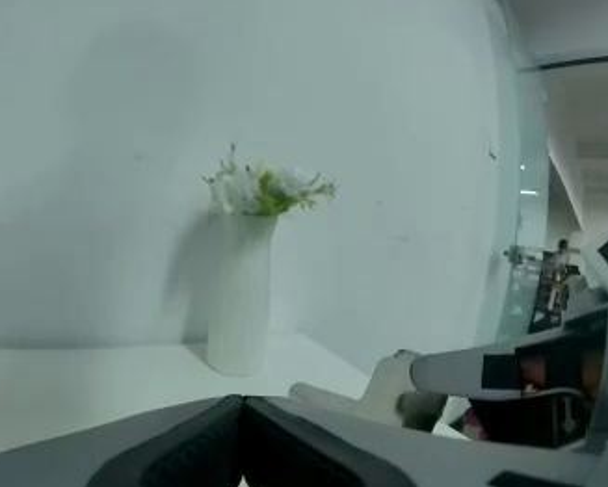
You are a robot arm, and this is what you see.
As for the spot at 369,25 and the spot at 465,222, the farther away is the spot at 465,222.
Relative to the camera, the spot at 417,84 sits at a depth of 809mm.
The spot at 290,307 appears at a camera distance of 578mm.
